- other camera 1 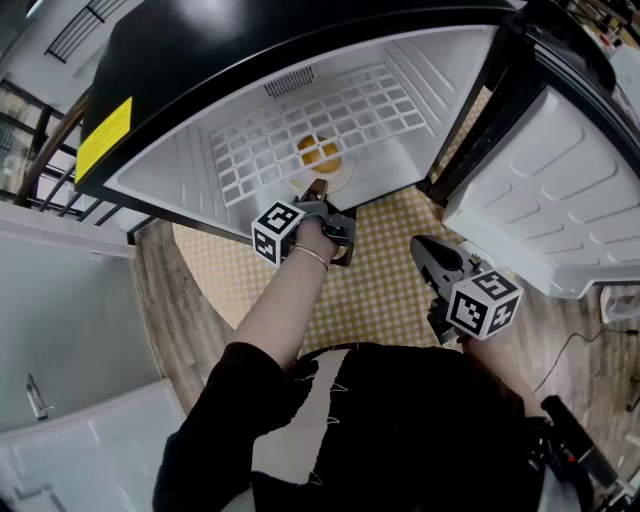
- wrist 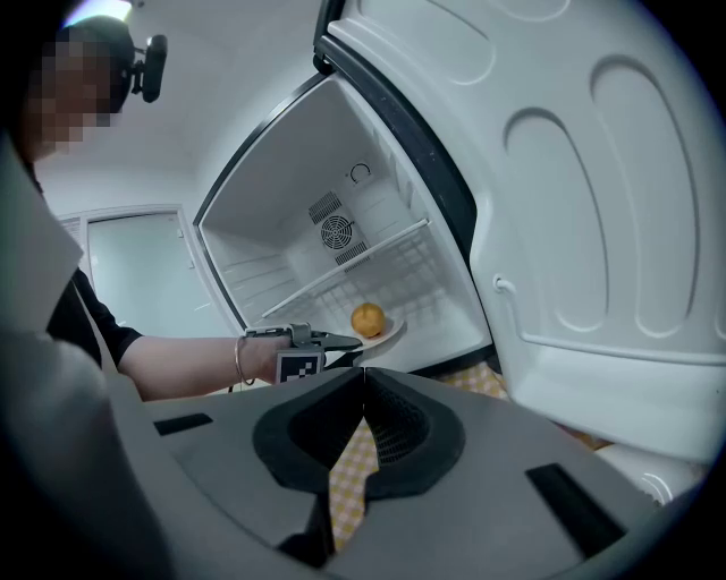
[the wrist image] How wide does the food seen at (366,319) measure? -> 2.8 inches
